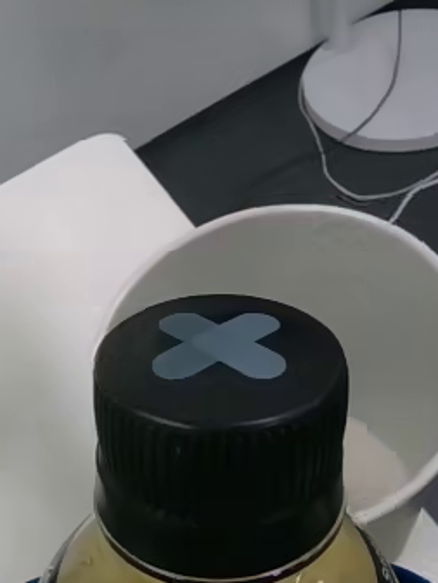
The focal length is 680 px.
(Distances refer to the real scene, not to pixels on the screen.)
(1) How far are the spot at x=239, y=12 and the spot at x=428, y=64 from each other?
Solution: 0.540 meters
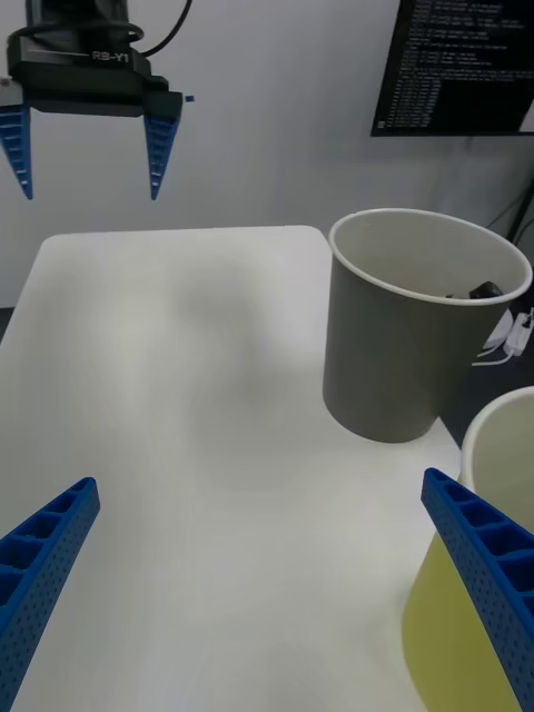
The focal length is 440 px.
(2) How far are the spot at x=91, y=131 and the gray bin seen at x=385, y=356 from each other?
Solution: 1.539 meters
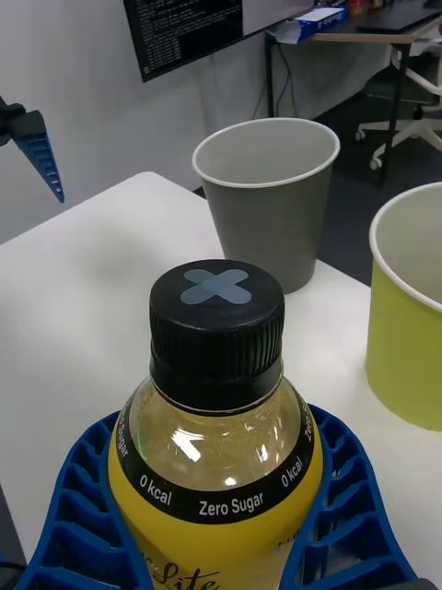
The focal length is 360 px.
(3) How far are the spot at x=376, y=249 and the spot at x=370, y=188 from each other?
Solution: 1.982 meters
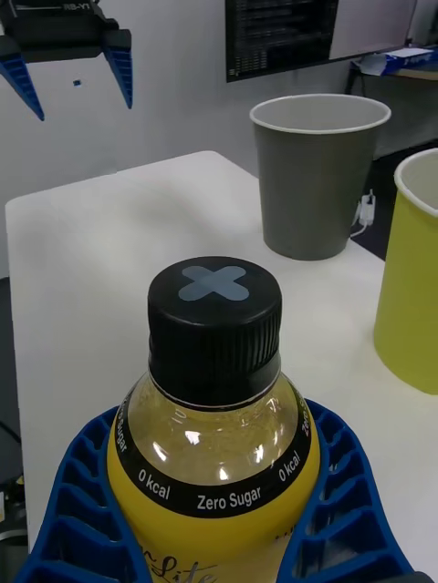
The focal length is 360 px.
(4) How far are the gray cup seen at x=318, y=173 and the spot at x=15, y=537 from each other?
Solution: 0.866 meters
